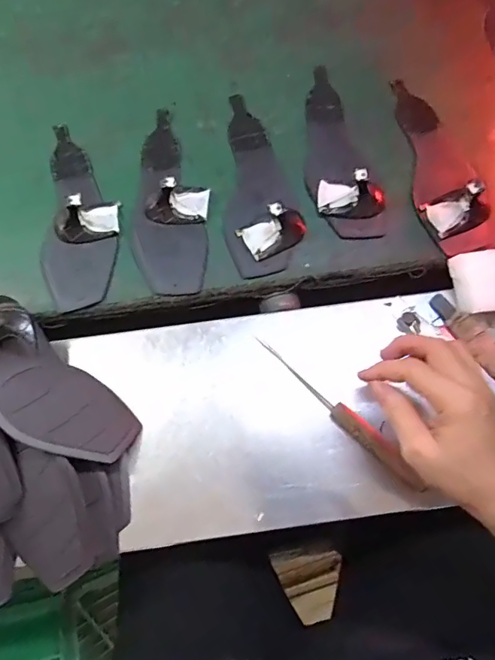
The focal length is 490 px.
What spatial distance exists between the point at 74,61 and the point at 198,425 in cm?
58.1

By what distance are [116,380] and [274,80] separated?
539 mm

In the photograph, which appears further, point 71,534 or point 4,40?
point 4,40

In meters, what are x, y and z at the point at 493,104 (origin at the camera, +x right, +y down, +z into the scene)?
(0.297, -0.272, 0.590)

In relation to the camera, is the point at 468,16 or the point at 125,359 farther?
the point at 125,359

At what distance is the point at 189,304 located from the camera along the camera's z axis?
0.514m

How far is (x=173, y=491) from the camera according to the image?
0.856 metres

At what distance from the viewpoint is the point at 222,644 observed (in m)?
0.440

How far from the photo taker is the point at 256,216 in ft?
1.743

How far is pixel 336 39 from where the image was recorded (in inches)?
25.37

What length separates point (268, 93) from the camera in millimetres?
594

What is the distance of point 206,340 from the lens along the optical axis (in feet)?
2.696

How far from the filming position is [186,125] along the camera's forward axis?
0.591m

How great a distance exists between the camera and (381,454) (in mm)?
425

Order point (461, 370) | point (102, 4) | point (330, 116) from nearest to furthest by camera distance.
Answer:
point (461, 370)
point (330, 116)
point (102, 4)

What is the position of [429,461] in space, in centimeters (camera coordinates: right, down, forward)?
(12.8, 9.2, 34.4)

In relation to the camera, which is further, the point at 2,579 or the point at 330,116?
the point at 330,116

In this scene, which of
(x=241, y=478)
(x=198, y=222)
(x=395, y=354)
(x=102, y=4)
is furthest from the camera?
(x=241, y=478)

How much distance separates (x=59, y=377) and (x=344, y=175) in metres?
0.368

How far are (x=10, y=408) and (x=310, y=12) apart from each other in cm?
62.5

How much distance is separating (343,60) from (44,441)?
0.578 m

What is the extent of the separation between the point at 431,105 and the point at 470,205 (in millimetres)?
160

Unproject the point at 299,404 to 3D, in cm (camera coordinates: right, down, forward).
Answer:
(8.4, 12.1, 79.7)
